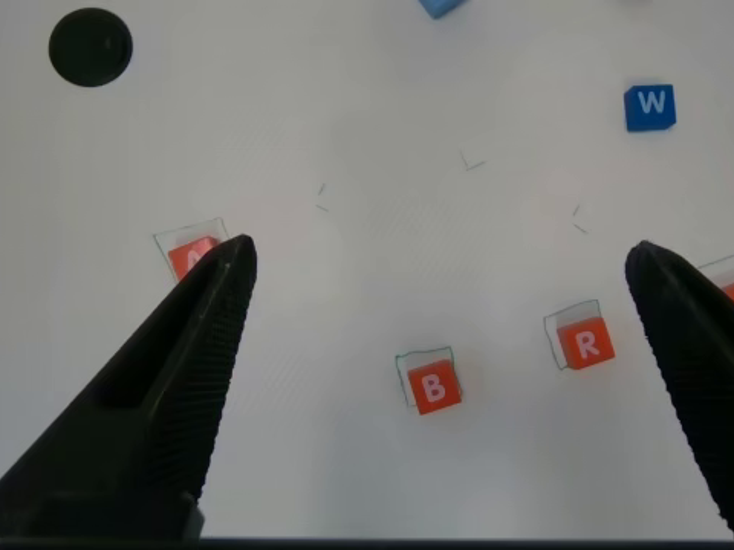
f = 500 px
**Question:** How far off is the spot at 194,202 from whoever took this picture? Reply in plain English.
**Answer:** Depth: 35.5 cm.

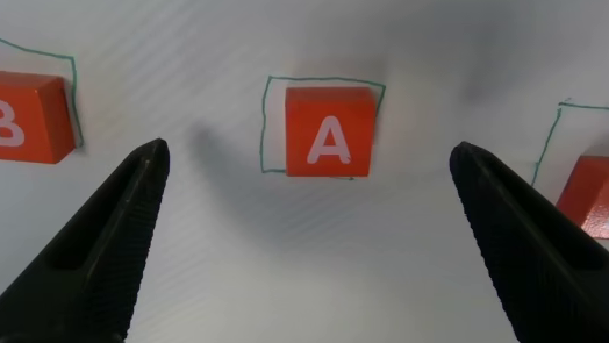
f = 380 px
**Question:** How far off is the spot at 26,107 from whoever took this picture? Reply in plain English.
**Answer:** Depth: 11.9 cm.

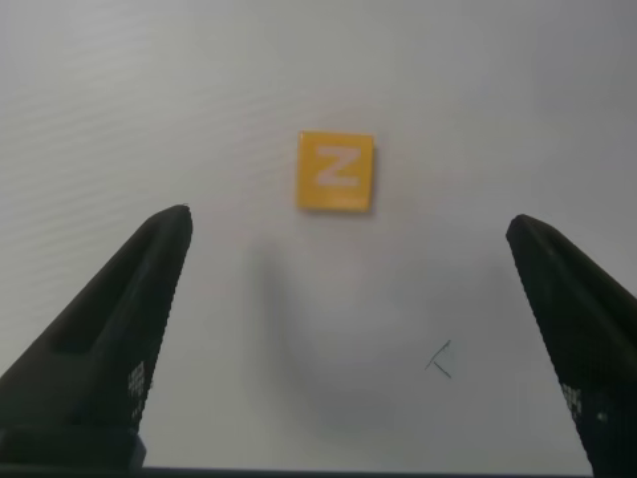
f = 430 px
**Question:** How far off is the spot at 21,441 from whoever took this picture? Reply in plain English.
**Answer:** Depth: 6.1 cm.

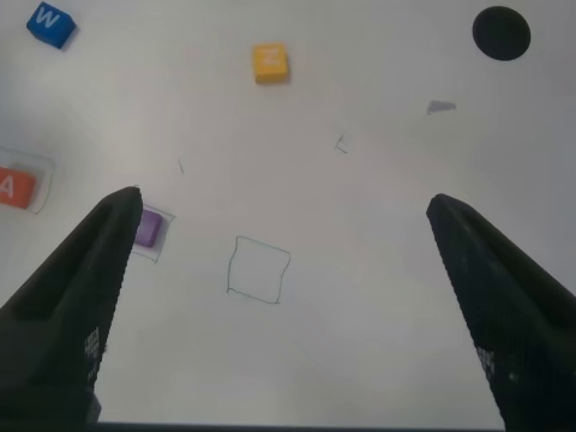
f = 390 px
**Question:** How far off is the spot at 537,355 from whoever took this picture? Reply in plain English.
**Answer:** Depth: 7.8 cm.

